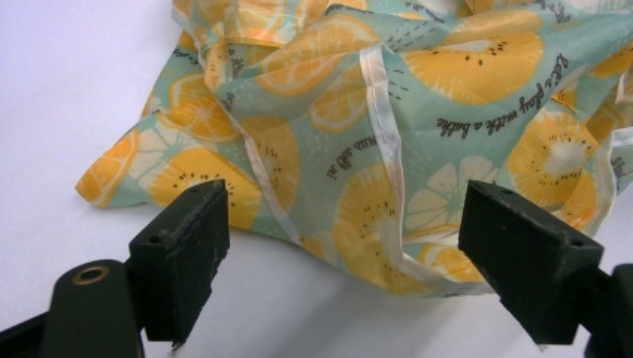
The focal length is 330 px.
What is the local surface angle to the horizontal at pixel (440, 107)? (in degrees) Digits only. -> 43
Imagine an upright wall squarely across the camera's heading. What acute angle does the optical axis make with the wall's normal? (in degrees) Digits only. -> 61
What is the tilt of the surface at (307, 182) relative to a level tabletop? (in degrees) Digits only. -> 55
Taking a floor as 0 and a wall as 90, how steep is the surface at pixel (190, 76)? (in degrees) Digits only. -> 28
